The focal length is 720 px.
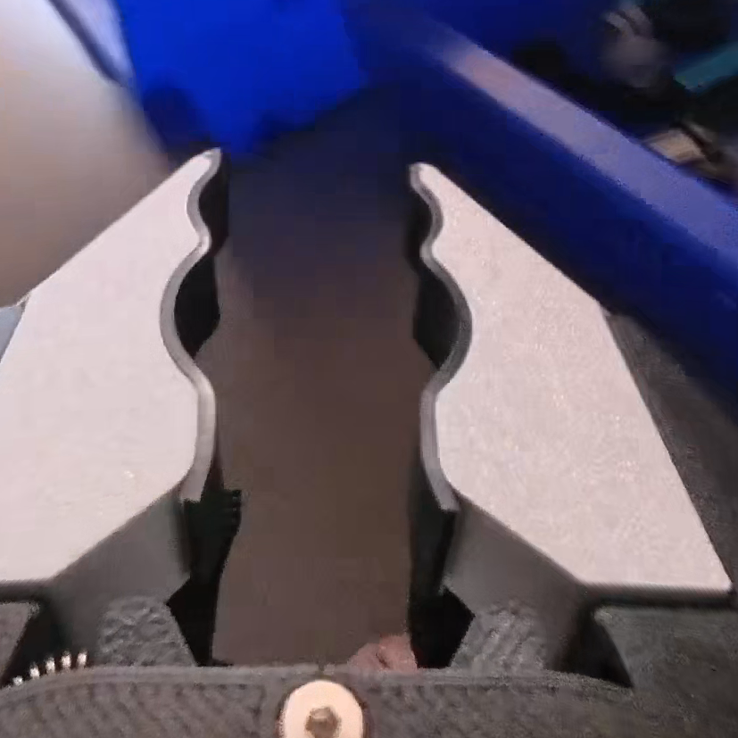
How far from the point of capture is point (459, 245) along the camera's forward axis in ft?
0.35

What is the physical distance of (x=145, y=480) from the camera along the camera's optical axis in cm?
7.4

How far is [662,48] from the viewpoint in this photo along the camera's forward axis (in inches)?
8.37

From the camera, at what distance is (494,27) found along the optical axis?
0.23 meters

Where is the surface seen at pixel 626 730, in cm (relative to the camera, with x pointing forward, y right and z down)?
(5.8, 1.8, 2.4)

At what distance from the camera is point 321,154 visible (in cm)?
24.4

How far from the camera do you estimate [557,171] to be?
0.16m

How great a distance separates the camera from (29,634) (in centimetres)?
6.3

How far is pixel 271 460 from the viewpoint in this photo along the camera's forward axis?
19.8 cm

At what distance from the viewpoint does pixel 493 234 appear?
11.1 centimetres
